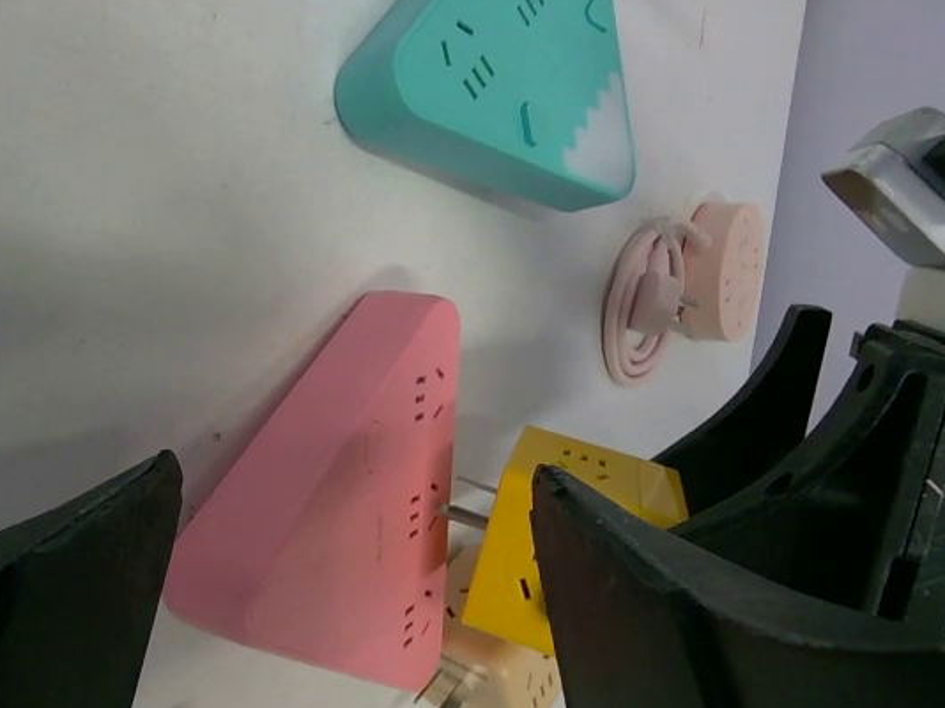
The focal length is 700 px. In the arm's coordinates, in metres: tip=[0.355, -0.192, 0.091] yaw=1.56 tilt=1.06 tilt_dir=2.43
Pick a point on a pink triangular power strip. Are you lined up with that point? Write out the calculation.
Pink triangular power strip: at (310, 558)
Where the gripper would land if lowered vertically: (158, 426)
Offset right in the image ≈ 0.018 m
Offset up in the image ≈ -0.033 m
Image right, in the arm's axes = (cos(yaw), sin(yaw)) = (cos(1.56), sin(1.56)) = (0.011, 1.000)
Image up, in the arm's axes = (-sin(yaw), cos(yaw)) = (-1.000, 0.011)
Move = offset right * image right + offset up * image up = 0.018 * (0.011, 1.000) + (-0.033) * (-1.000, 0.011) = (0.033, 0.018) m
New position = tip + move = (0.355, -0.192) + (0.033, 0.018) = (0.388, -0.174) m
Distance to move = sqrt(0.033^2 + 0.018^2) = 0.038 m
Lined up (within 0.02 m)? 0.038 >= 0.02, so no
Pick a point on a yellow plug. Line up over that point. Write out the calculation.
Yellow plug: at (503, 600)
Where the gripper would land if lowered vertically: (158, 426)
Offset right in the image ≈ 0.079 m
Offset up in the image ≈ -0.058 m
Image right, in the arm's axes = (cos(yaw), sin(yaw)) = (cos(1.56), sin(1.56)) = (0.011, 1.000)
Image up, in the arm's axes = (-sin(yaw), cos(yaw)) = (-1.000, 0.011)
Move = offset right * image right + offset up * image up = 0.079 * (0.011, 1.000) + (-0.058) * (-1.000, 0.011) = (0.059, 0.078) m
New position = tip + move = (0.355, -0.192) + (0.059, 0.078) = (0.414, -0.114) m
Distance to move = sqrt(0.059^2 + 0.078^2) = 0.098 m
Lined up before the move (within 0.02 m)? 0.098 >= 0.02, so no
